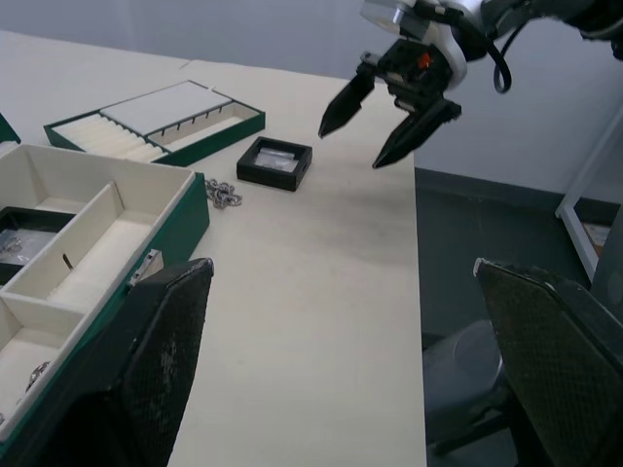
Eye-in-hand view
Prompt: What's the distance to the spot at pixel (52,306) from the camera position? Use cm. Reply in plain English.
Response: From the lens, the spot at pixel (52,306) is about 23.3 centimetres away.

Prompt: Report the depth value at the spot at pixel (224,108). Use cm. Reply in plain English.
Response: The spot at pixel (224,108) has a depth from the camera of 50.1 centimetres.

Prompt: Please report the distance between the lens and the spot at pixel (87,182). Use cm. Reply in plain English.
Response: The range from the camera to the spot at pixel (87,182) is 33.7 centimetres.

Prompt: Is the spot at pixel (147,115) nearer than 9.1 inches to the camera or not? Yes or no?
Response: no

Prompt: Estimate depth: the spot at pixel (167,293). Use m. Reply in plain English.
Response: From the lens, the spot at pixel (167,293) is about 0.071 metres away.

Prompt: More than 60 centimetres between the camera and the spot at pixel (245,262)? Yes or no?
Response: no

